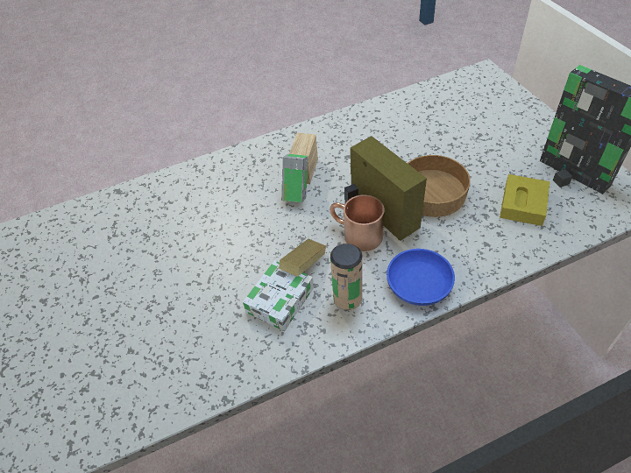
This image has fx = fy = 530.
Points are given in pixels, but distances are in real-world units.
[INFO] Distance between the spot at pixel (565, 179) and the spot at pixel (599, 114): 5.9 inches
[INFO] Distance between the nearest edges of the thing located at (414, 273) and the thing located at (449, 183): 4.1 inches
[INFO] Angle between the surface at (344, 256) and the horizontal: 0°
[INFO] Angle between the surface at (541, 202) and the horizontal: 0°
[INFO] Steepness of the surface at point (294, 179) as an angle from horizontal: 59°
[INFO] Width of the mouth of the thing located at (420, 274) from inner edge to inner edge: 4.5 inches
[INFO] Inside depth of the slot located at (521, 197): 0.4 inches
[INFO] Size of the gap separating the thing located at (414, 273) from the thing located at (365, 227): 2.1 inches
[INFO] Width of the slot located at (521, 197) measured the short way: 0.9 inches
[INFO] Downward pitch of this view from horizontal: 50°
